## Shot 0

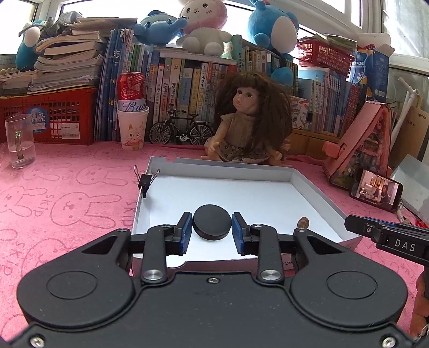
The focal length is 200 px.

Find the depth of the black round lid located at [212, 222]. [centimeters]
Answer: 15.5 centimetres
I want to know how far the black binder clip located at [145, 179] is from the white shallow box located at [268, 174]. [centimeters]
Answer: 24.6 centimetres
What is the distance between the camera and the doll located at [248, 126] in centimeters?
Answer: 45.5 centimetres
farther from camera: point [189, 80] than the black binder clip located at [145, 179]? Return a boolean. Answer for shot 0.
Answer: true
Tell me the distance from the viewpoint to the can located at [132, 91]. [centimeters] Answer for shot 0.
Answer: 37.7 centimetres
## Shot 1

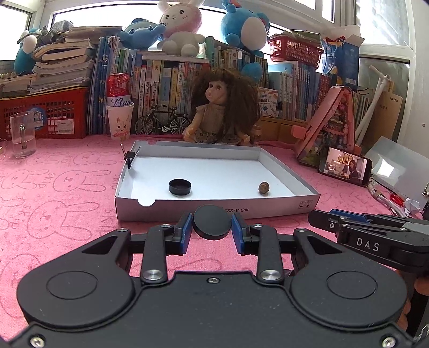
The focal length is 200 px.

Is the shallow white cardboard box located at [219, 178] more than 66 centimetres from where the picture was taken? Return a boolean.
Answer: false
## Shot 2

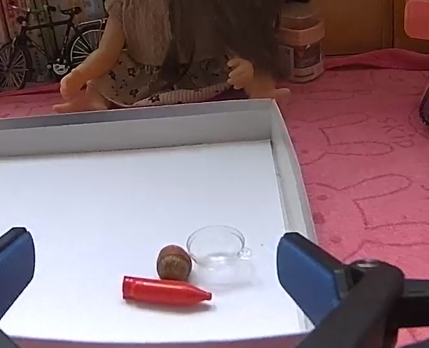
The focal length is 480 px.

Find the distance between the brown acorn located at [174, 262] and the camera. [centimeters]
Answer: 24.1 centimetres
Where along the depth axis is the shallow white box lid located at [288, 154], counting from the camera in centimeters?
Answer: 29.7 centimetres
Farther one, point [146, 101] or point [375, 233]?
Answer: point [146, 101]
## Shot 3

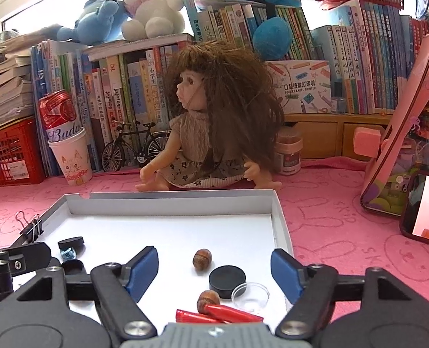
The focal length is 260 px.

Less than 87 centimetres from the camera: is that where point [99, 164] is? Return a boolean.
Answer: true
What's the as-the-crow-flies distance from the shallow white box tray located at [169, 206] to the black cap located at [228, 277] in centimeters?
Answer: 14.2 centimetres
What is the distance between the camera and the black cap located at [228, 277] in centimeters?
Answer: 22.3 centimetres
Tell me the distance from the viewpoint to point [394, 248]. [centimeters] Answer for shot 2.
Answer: 25.7 centimetres
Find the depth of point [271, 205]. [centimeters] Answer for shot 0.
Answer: 32.2 centimetres
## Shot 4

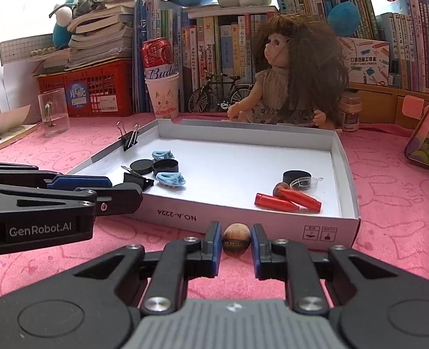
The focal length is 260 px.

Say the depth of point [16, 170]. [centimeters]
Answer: 15.5 centimetres
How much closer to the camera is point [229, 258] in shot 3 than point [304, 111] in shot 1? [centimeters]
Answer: 45.0 centimetres
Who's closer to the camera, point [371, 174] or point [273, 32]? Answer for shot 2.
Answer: point [371, 174]
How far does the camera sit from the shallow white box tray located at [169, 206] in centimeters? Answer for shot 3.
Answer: 33.6 centimetres
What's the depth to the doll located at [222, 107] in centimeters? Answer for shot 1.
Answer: 51.2 centimetres
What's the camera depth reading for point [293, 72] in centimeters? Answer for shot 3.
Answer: 42.8 centimetres
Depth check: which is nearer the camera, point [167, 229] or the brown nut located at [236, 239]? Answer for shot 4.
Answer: the brown nut located at [236, 239]
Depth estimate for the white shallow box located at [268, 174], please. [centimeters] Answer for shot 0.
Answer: 40.1 centimetres
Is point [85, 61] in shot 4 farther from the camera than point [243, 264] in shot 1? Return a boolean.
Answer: true
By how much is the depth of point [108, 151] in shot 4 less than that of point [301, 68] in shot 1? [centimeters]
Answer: 29.0 centimetres
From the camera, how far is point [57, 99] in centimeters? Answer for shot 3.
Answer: 40.1 centimetres
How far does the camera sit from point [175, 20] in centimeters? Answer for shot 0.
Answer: 43.8 centimetres
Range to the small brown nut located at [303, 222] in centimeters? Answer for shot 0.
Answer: 26.6 centimetres
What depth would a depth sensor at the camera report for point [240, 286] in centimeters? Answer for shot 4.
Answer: 17.7 centimetres
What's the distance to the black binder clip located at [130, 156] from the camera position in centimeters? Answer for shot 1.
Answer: 31.7 centimetres
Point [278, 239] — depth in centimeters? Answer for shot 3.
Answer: 26.9 centimetres
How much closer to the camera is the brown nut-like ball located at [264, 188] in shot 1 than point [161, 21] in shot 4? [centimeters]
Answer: 21.8 centimetres
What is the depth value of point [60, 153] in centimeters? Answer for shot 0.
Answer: 36.8 centimetres
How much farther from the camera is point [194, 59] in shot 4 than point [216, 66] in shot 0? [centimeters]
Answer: 9.7 centimetres
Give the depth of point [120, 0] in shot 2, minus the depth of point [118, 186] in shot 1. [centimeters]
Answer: 20.3 centimetres
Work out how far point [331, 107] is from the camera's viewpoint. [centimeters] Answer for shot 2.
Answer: 42.0 centimetres
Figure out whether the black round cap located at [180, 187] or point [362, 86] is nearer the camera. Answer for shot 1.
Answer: the black round cap located at [180, 187]
